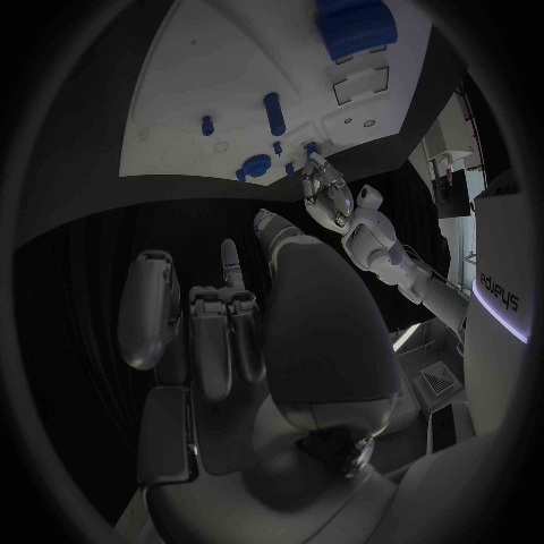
distance from camera to the point at [239, 107]? (Unit: cm) Answer in JSON. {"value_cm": 12.6}
distance from camera to the point at [175, 185]? (Unit: cm) Answer in JSON. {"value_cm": 25.9}
distance from camera to the point at [183, 173]? (Unit: cm) Answer in JSON. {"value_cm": 22.7}
distance from camera to the point at [239, 128]? (Unit: cm) Answer in JSON. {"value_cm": 16.3}
distance from camera to the point at [149, 139]? (Unit: cm) Answer in JSON. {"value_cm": 12.2}
distance from camera to the point at [224, 117]? (Unit: cm) Answer in JSON. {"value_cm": 13.4}
Estimate the distance that separates the point at [360, 134] and the point at [224, 117]. (Unit: cm) Answer in JSON. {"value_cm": 27.4}
At what distance from the camera does the point at [360, 134] appear? (Unit: cm) Answer in JSON. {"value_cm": 23.2}
